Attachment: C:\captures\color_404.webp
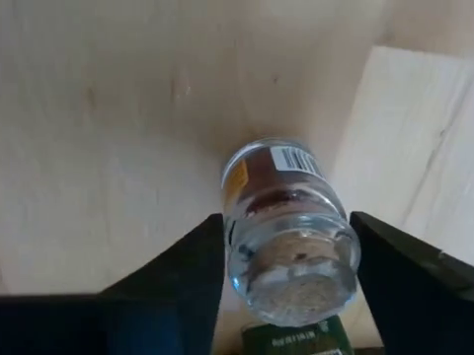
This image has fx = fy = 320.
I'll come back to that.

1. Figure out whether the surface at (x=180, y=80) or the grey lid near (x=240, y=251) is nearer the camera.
grey lid near (x=240, y=251)
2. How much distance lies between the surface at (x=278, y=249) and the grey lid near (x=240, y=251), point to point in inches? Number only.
0.4
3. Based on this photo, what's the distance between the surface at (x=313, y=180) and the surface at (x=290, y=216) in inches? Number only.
0.8
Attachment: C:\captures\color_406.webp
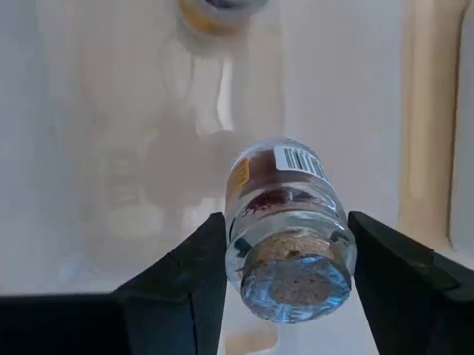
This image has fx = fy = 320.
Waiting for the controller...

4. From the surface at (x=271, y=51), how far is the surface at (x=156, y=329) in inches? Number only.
6.4
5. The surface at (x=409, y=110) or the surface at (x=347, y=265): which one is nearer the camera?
surface at (x=347, y=265)
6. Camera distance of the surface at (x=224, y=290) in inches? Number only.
3.7
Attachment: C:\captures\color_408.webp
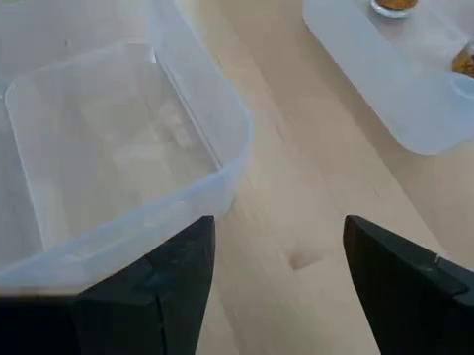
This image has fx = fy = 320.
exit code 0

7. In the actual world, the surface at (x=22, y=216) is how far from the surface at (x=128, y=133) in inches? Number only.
3.6
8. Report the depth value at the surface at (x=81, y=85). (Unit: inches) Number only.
10.8
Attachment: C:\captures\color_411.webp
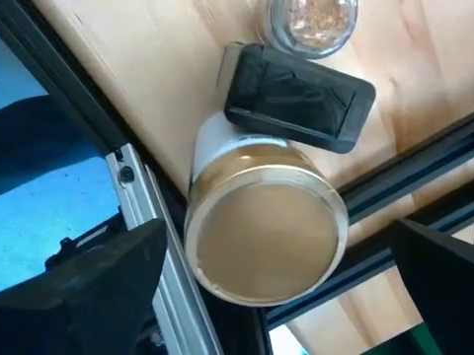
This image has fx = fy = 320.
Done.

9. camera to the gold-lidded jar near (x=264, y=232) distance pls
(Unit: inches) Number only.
4.3
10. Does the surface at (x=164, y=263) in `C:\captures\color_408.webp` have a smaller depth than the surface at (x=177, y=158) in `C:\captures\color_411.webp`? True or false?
True
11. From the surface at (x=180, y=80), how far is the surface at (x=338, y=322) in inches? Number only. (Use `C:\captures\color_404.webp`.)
6.2
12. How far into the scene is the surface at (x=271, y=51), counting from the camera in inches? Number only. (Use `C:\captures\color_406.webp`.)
6.9
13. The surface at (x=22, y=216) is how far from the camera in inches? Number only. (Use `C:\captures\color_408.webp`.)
8.7
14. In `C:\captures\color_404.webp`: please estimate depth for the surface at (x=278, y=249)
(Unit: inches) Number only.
3.1
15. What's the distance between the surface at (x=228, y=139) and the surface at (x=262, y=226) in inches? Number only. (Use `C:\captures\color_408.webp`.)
2.9
